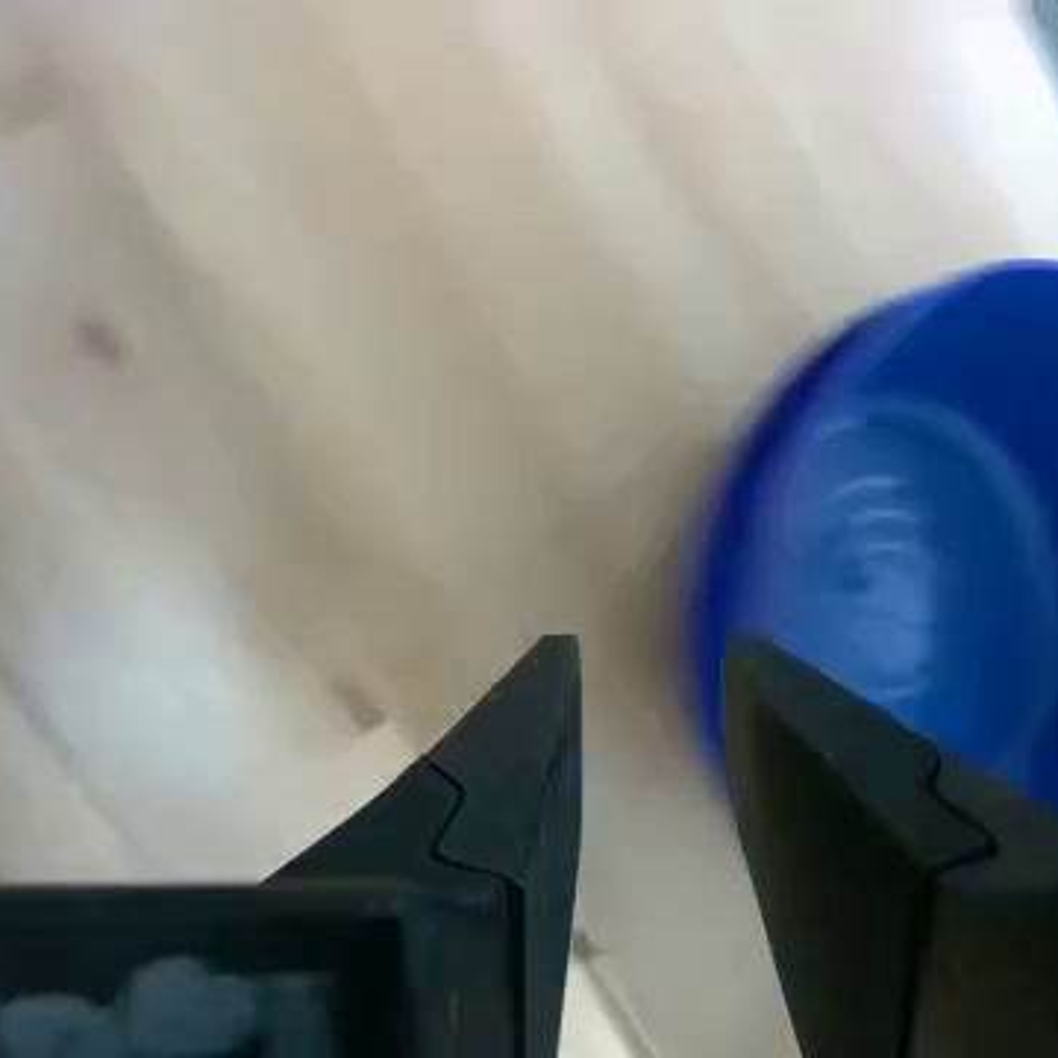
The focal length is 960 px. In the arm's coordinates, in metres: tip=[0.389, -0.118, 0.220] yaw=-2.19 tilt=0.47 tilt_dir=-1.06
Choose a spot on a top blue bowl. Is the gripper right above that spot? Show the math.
Top blue bowl: at (1000, 539)
Going straight down, the gripper lands at: (471, 623)
Gap right in the image ≈ 0.100 m
Gap up in the image ≈ 0.022 m
Image right, in the arm's axes = (cos(yaw), sin(yaw)) = (cos(-2.19), sin(-2.19)) = (-0.580, -0.814)
Image up, in the arm's axes = (-sin(yaw), cos(yaw)) = (0.814, -0.580)
Move = gap right × image right + gap up × image up = 0.100 × (-0.580, -0.814) + 0.022 × (0.814, -0.580) = (-0.040, -0.094) m
Target = tip + move = (0.389, -0.118) + (-0.040, -0.094) = (0.349, -0.212) m
Length of the move = √((-0.040)² + (-0.094)²) = 0.102 m
Lined up (within 0.02 m)? 0.102 ≥ 0.02, so no
